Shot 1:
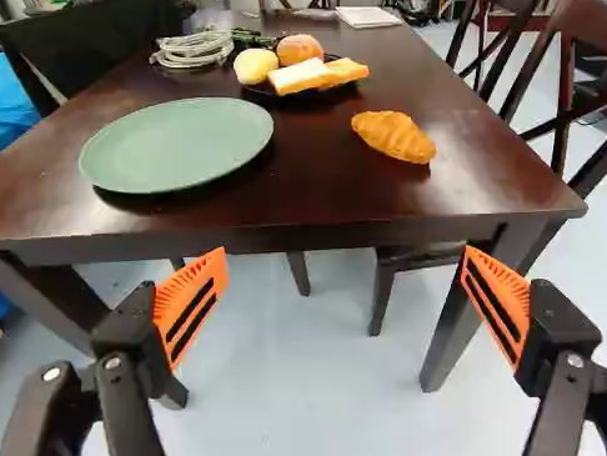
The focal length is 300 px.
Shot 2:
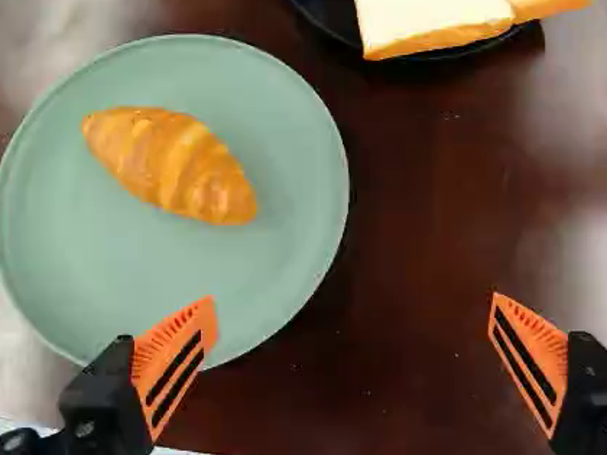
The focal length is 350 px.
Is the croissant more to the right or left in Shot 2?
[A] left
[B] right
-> A
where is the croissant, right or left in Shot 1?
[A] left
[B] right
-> B
